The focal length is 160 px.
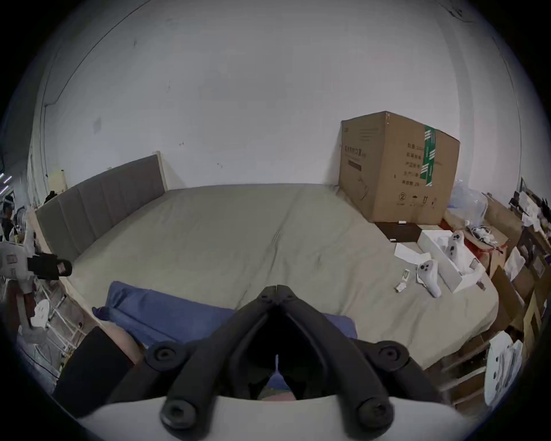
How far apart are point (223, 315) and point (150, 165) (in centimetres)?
135.8

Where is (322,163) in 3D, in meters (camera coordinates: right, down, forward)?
(0.355, -0.431, 1.153)

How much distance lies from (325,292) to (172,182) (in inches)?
59.49

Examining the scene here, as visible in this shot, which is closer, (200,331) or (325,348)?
(325,348)

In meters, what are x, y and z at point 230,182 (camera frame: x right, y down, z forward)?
(-0.360, -0.312, 1.263)

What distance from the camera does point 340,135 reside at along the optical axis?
1036 millimetres

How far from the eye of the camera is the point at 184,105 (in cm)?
96.3

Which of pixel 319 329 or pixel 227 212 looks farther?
pixel 227 212

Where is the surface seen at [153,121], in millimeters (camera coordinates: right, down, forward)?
(-1089, -884, 1009)

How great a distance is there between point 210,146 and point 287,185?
0.68 meters

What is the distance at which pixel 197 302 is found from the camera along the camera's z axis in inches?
13.33

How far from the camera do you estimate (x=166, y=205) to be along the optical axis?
94.8 cm

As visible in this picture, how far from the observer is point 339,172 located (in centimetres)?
115.3

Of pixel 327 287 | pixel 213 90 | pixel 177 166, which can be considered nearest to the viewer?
pixel 327 287

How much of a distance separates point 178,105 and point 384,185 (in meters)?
1.54

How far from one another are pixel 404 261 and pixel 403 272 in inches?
2.28

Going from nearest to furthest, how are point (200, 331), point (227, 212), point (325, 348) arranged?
point (325, 348) → point (200, 331) → point (227, 212)

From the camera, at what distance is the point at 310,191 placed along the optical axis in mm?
1052

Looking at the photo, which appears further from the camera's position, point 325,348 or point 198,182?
point 198,182

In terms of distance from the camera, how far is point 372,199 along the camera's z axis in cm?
66.0

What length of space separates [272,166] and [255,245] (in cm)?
81.0

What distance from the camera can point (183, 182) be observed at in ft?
4.20

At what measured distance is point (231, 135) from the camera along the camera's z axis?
3.575 ft
